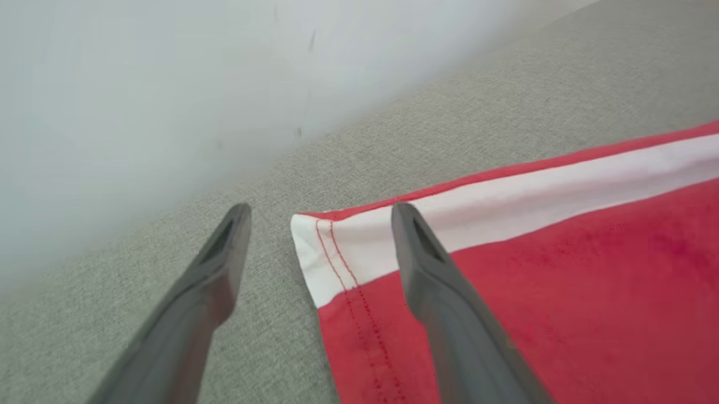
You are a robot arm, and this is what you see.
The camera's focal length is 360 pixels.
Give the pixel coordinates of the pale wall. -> (x=65, y=34)
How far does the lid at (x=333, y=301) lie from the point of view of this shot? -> Not found.
